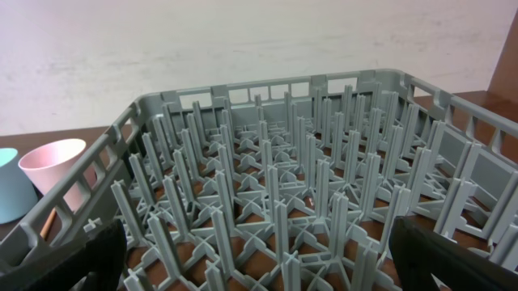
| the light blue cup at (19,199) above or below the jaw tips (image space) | above |
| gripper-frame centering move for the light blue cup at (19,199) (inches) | left by 12.7, down by 5.6 |
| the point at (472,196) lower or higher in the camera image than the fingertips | higher |
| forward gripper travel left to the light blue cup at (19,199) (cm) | 21.5 |
